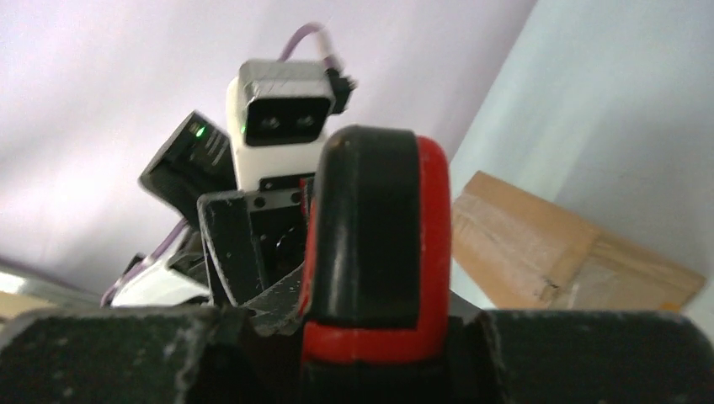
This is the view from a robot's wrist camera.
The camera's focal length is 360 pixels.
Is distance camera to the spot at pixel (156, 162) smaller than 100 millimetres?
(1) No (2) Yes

(1)

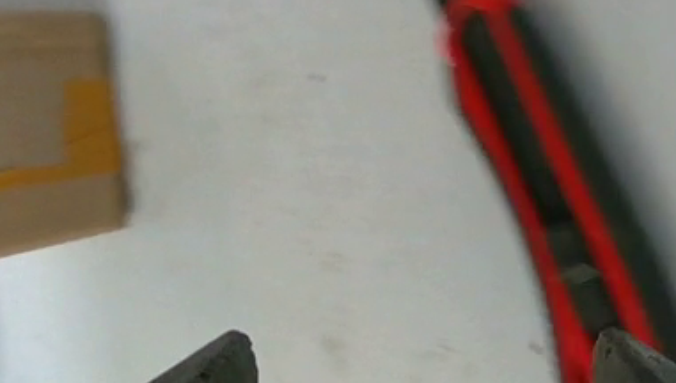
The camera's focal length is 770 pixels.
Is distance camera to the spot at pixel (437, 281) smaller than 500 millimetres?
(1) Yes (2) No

(1)

